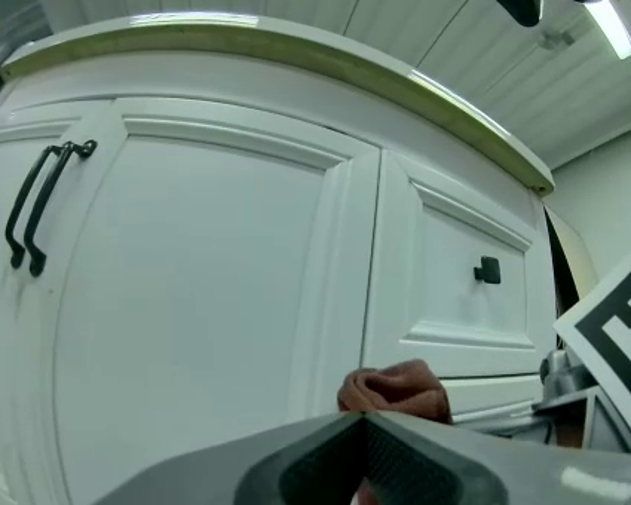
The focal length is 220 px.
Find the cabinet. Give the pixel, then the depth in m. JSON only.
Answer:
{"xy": [208, 306], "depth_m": 0.152}

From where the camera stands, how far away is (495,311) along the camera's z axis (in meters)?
0.202

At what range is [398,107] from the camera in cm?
26.6

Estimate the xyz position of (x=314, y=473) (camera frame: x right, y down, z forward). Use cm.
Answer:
(-0.4, 7.7, 5.6)

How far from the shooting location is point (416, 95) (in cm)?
25.0

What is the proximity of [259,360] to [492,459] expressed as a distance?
145 mm

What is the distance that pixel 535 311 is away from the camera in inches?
8.40

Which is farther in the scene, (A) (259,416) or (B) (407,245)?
(B) (407,245)

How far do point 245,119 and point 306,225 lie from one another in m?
0.122

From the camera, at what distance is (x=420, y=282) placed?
0.190 m

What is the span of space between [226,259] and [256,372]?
0.276 feet

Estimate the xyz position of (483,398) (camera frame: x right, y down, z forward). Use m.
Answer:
(0.168, 0.145, 0.154)

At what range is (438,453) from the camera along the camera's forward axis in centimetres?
4.6

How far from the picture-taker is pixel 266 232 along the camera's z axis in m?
0.179

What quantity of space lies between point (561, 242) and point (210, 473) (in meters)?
2.127

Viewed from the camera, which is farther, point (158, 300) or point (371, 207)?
point (371, 207)

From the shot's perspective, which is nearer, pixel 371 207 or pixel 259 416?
pixel 259 416

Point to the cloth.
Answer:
(392,391)

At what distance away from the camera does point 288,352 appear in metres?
0.150
